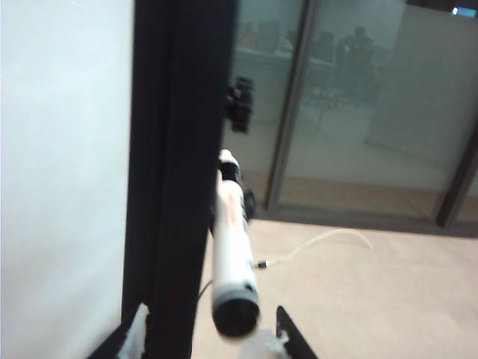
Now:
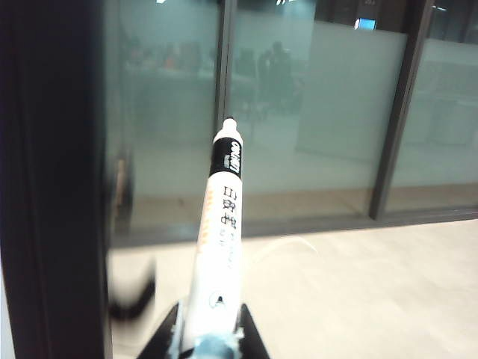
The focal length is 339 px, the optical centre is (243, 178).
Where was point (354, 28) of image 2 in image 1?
[451, 14]
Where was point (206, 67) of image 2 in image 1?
[283, 48]
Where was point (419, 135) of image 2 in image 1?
out of view
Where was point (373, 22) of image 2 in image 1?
[473, 11]
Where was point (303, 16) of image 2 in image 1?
[393, 0]
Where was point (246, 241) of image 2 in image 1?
[301, 225]
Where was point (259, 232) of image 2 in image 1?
[315, 219]
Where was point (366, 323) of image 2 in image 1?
[415, 330]
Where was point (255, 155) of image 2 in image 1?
[320, 143]
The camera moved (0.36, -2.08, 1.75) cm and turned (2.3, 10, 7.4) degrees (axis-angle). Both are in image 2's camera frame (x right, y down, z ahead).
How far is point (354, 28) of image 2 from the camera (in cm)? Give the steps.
Same point in image 1: (451, 14)
Lens distortion: small
Without the rotation = (451, 14) rotated by (-2.3, -10, -7.4) degrees = (355, 23)
Parallax in y = 23 - 28 = -5 px, too small to triangulate
Depth by eye ~ 165.8 cm
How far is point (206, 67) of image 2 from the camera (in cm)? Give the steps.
Same point in image 1: (283, 48)
Lens distortion: small
Without the rotation = (283, 48) rotated by (-2.3, -10, -7.4) degrees = (208, 63)
Parallax in y = 63 - 67 = -4 px, too small to triangulate
Depth by eye ~ 153.7 cm
